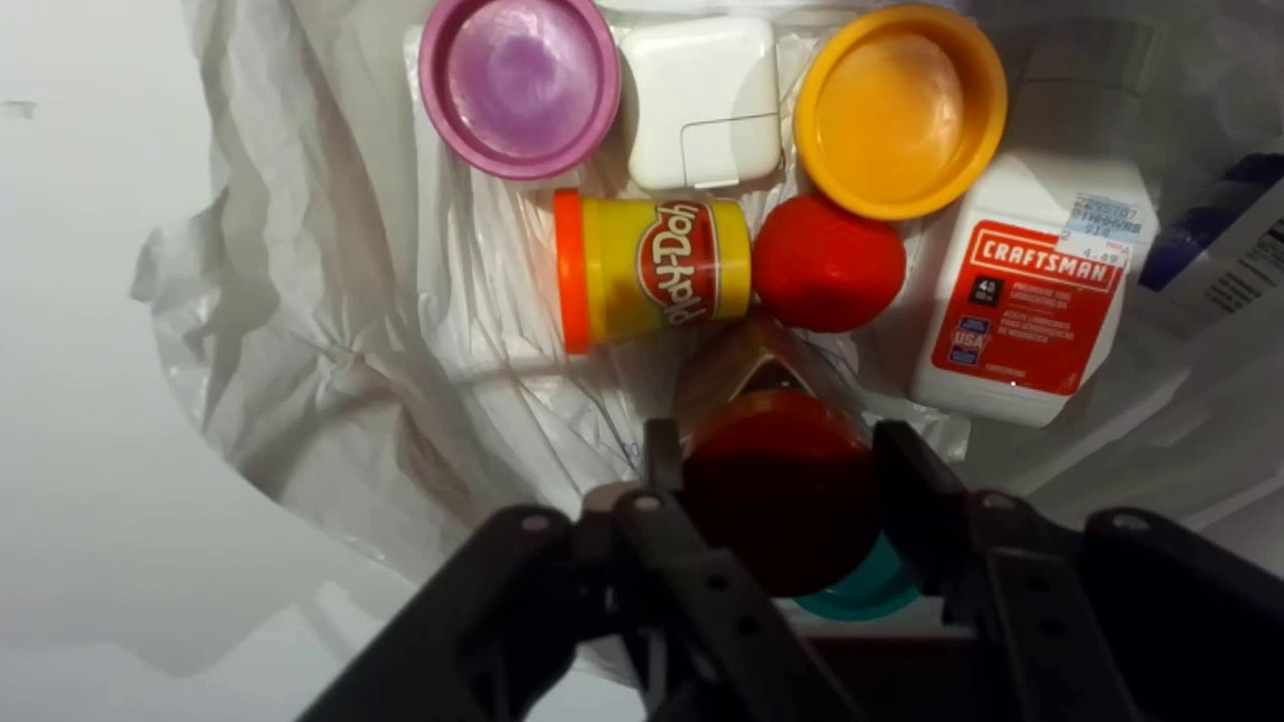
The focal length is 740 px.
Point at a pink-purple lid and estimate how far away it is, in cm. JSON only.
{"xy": [520, 84], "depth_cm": 18.6}
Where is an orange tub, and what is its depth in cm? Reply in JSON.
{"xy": [902, 110], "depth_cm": 18.6}
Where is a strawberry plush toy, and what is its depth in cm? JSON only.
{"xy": [828, 263], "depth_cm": 20.5}
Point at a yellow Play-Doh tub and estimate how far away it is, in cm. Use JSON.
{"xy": [652, 263], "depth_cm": 20.8}
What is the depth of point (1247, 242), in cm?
20.1
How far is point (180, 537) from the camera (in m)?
0.296
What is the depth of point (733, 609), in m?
0.091
